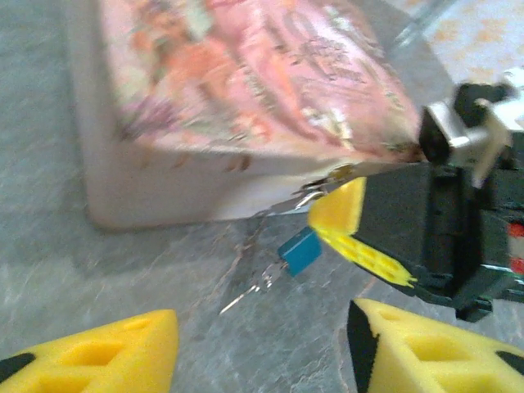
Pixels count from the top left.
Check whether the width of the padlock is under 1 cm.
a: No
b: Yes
a
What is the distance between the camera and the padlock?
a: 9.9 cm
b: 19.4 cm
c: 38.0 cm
b
